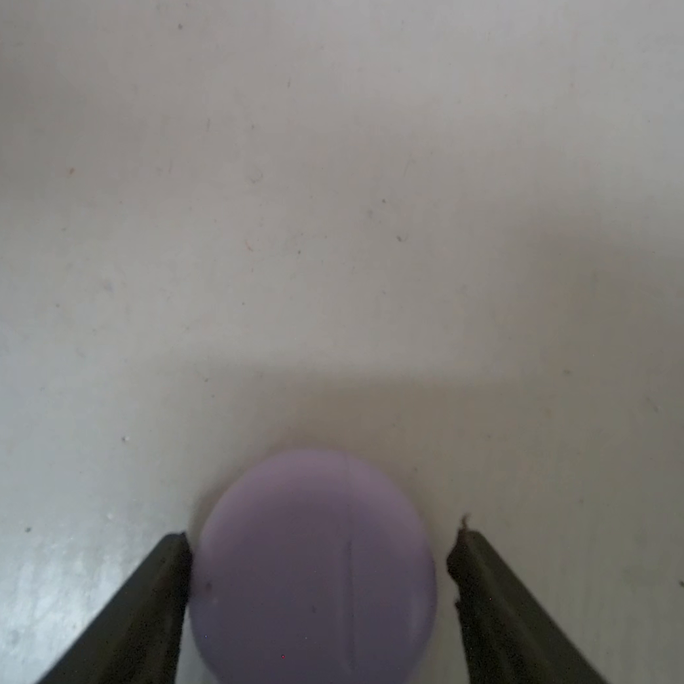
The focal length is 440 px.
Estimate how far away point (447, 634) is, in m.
0.102
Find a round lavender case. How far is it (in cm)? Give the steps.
Location: (313, 601)
Opposite edges: (192, 580), (435, 580)
Apparent size = 435 - 192 = 243 px
Real size ~ 4.8 cm
Depth = focal length * real size / apparent size = 440 * 4.8 / 243 = 8.7 cm
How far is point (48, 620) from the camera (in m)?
0.097
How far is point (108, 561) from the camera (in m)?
0.100
